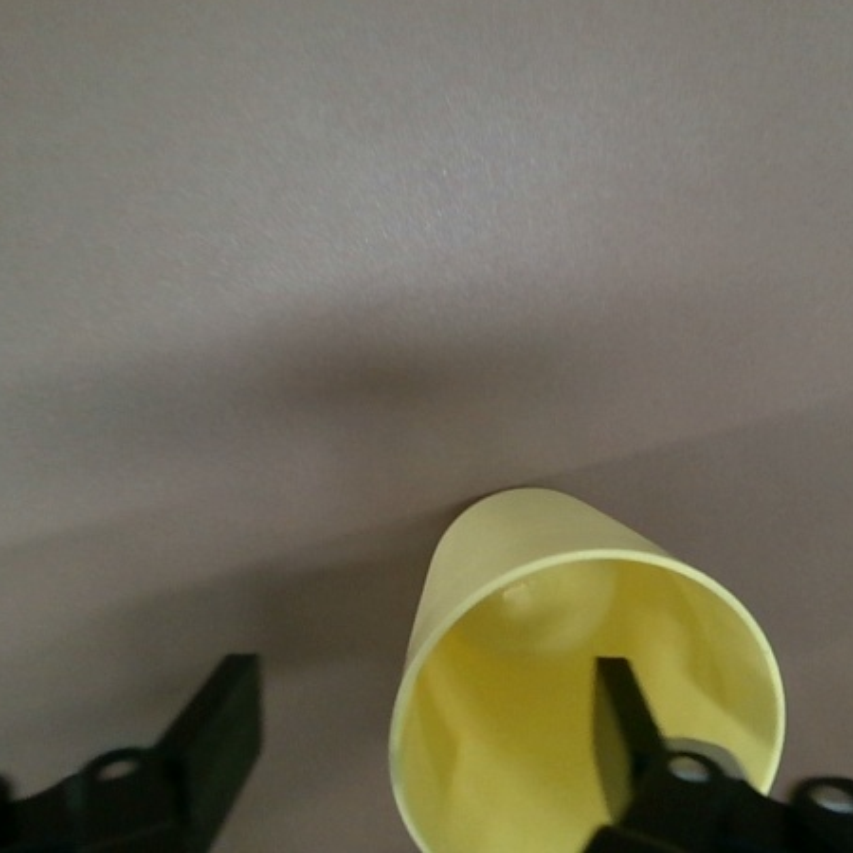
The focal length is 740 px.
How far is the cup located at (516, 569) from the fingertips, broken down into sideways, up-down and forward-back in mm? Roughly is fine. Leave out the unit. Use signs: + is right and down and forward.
(+18, -35, -27)
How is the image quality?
The image is dim and slightly soft, with blurry gripper fingers and soft shadows.
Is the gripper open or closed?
It is open.
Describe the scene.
A plain yellow cup sits on a smooth grey-brown surface, with its open mouth facing the camera. Two dark gripper fingers reach in from the bottom of the view, one of them in front of the cup's opening. Soft shadows fall across the surface.
